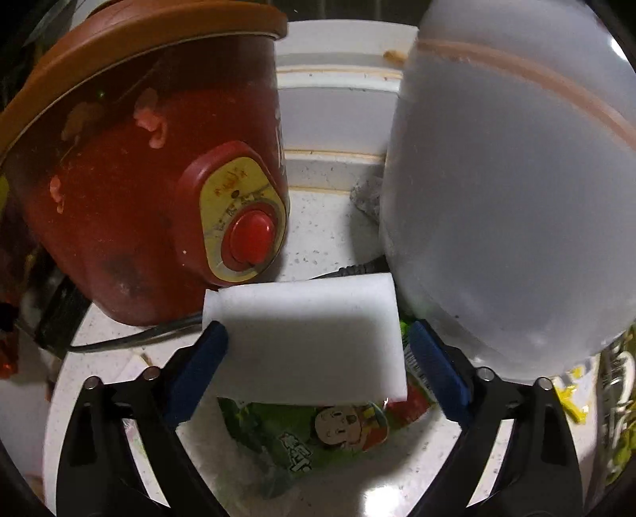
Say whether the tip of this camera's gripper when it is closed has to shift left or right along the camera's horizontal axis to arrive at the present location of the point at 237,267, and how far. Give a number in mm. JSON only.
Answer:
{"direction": "left", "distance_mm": 42}

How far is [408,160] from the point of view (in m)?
0.115

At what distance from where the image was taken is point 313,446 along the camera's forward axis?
0.102m

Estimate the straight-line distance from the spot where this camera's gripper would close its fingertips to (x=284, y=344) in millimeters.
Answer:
25

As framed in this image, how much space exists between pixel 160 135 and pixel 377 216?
208mm

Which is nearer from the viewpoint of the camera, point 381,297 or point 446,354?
point 446,354

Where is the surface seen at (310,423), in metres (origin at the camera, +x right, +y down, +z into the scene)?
(-0.005, 0.086, 0.107)

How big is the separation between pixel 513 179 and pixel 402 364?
3.69 inches

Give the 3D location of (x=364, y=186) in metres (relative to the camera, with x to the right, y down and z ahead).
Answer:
(0.049, -0.079, 0.256)

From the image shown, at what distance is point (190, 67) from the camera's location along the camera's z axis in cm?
5.4

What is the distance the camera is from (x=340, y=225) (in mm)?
242

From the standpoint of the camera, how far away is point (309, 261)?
0.209 meters

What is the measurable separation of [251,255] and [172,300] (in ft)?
0.176

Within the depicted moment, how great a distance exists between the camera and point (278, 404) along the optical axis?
11.4 cm

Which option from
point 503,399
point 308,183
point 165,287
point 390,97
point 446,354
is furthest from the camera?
point 308,183

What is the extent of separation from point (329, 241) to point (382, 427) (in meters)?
0.163

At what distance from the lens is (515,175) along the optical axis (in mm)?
60

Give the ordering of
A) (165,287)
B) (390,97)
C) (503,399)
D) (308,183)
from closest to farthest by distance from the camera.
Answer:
(503,399), (165,287), (390,97), (308,183)

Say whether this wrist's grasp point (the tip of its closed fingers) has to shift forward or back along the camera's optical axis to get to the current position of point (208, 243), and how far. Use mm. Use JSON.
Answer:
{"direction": "back", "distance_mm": 30}

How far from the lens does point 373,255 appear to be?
210mm

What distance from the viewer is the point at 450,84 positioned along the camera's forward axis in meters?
0.070

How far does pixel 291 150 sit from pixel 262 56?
0.189 meters

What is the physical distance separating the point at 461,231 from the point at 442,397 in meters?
0.069

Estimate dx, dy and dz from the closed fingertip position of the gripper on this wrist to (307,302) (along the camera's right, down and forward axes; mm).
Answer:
(-6, -14, -11)

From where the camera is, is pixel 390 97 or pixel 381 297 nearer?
pixel 381 297

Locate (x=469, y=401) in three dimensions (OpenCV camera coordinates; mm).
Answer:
(50, 48, 61)

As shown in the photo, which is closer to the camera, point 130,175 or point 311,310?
point 130,175
